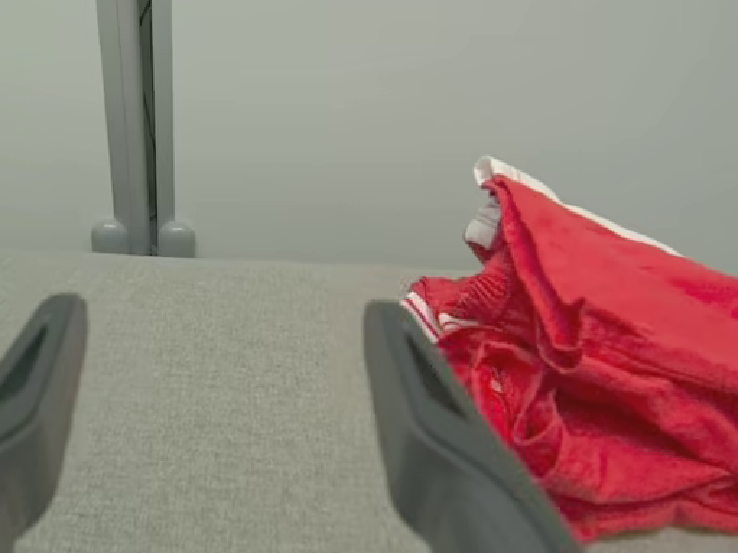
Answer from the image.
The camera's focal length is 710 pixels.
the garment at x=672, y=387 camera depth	28.9 centimetres
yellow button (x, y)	not visible
